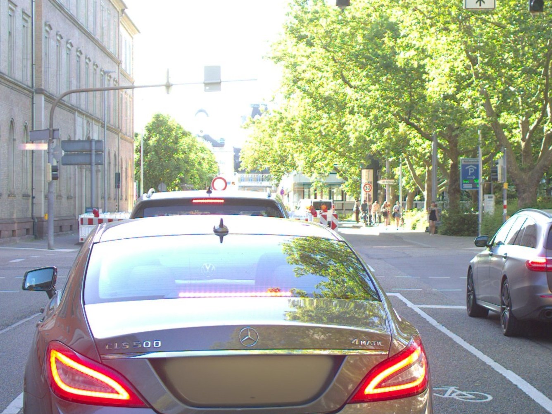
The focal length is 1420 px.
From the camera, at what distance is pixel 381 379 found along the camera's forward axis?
5819mm

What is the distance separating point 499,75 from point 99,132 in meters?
24.2

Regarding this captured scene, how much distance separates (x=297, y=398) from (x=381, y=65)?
62089mm

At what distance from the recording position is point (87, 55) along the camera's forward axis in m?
66.4

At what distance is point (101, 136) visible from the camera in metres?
72.3

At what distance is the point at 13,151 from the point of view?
49.9m

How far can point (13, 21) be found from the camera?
50.0 m

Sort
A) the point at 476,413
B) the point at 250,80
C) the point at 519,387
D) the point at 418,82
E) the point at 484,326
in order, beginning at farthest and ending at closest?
the point at 418,82
the point at 250,80
the point at 484,326
the point at 519,387
the point at 476,413

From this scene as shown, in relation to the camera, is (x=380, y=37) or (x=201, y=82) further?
(x=380, y=37)

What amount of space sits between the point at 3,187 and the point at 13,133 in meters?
2.80

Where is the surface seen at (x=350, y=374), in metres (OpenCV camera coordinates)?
(0.30, 0.67, 5.75)

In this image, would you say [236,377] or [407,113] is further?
[407,113]

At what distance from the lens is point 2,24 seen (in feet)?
146

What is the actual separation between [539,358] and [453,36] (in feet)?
139

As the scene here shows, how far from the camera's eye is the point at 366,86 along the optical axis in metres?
72.8

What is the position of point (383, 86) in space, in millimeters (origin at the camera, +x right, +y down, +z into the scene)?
(4986, -5587, 65862)

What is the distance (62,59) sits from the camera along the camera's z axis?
59473mm

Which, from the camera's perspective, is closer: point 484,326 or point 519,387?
point 519,387

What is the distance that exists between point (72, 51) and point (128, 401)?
58277mm

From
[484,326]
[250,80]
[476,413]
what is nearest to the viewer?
[476,413]

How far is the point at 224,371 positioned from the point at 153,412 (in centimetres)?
34

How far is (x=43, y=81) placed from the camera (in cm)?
5622

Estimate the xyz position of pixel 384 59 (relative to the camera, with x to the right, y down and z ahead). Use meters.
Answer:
(5.13, -6.91, 66.81)
